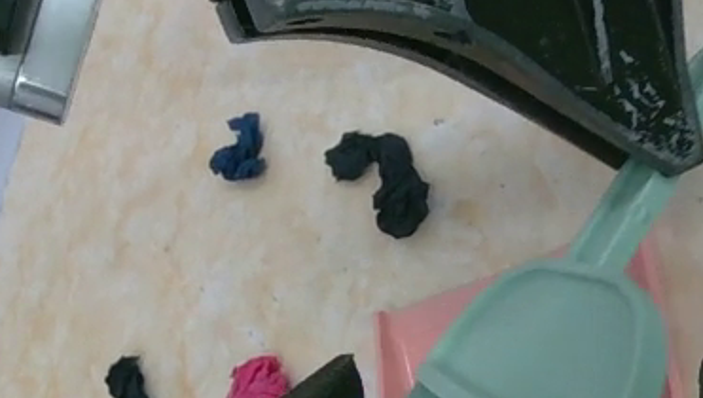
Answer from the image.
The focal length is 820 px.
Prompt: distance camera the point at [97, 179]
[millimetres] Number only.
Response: 623

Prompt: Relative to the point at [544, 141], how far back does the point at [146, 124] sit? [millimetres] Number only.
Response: 214

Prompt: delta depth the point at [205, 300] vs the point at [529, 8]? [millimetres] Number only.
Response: 325

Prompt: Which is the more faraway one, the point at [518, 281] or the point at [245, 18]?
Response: point at [518, 281]

